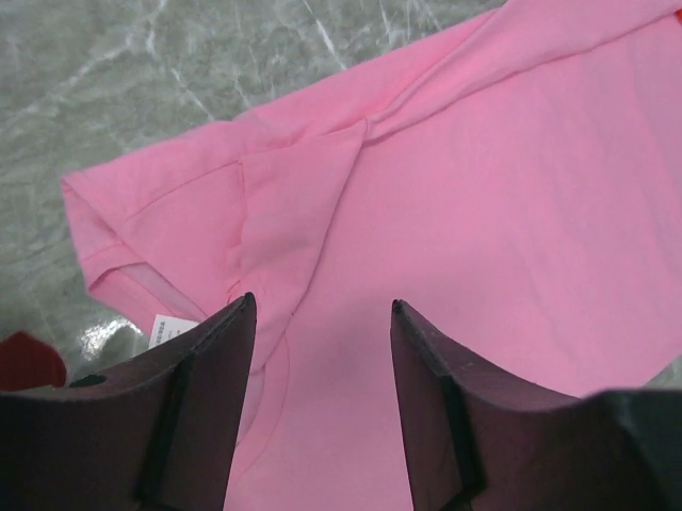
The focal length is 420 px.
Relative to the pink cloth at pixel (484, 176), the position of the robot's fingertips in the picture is lower.
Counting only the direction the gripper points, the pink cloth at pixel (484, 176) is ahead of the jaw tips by 8.5 inches.
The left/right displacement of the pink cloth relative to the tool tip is 5.2 inches to the right.
